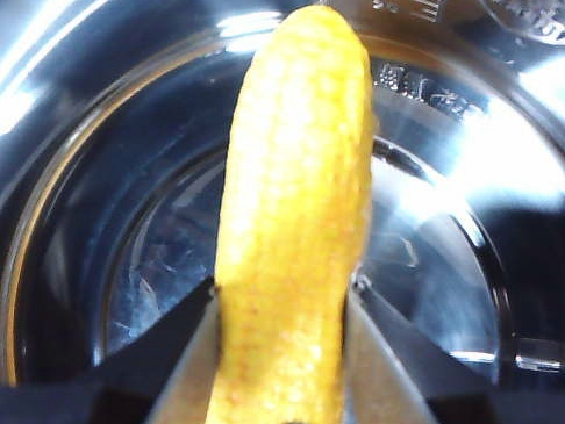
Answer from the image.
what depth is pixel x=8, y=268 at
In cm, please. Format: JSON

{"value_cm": 17.1}

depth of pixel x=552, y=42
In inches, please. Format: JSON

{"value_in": 4.7}

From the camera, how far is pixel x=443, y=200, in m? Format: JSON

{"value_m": 0.171}

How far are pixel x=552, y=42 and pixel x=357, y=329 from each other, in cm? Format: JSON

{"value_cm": 8.0}

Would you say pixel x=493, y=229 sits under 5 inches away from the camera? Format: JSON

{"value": false}

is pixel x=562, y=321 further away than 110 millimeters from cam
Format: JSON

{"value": true}

